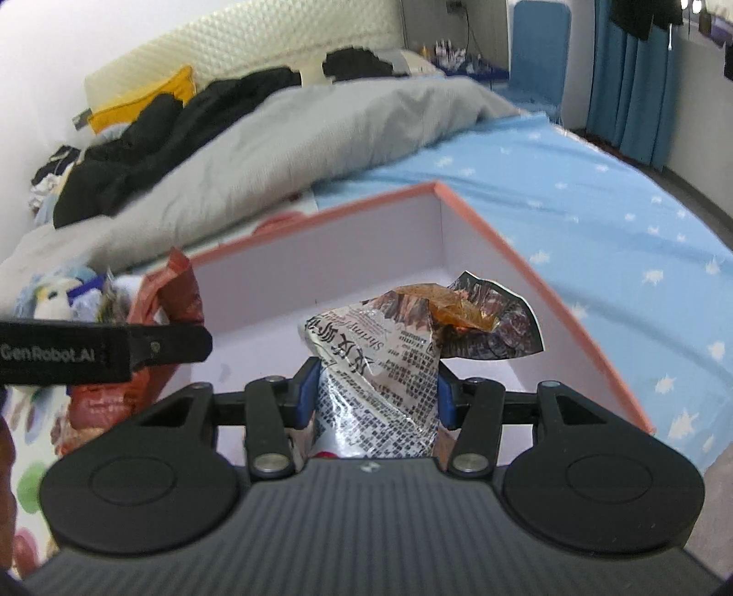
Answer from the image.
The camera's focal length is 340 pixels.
Looking at this photo, what's the depth of the silver snack bag seen at (x=385, y=366)? Tell me briefly.
Answer: Around 12.4 centimetres.
distance camera pixel (x=377, y=306)
Tell me briefly.
Answer: Maybe 14.3 centimetres.
Estimate how far from the lens pixel (x=129, y=68) is. Tell me briefly.
Answer: Roughly 117.0 centimetres.
Looking at this photo, what's the depth of pixel (x=244, y=99)? Tell me briefly.
Answer: Approximately 70.7 centimetres.
quick q: pixel (x=464, y=311) farther from cam than pixel (x=556, y=508)?
Answer: Yep.
Looking at this photo, what's the depth of pixel (x=219, y=52)? Tell me briefly.
Answer: Looks like 131.9 centimetres.
How far is pixel (x=377, y=306) located from the silver snack bag seen at (x=385, y=366)? Tell me briefly.
Answer: Estimated: 2.9 centimetres.
